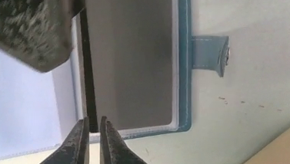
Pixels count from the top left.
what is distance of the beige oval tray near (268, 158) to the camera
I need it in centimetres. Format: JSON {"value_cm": 22.8}
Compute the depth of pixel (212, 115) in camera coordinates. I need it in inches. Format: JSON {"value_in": 9.2}
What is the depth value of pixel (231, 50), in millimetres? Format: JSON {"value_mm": 225}
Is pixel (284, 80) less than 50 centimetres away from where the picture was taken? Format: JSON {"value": true}
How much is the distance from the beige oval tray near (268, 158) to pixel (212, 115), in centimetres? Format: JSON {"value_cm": 4.4}
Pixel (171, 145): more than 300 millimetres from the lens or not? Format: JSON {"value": false}
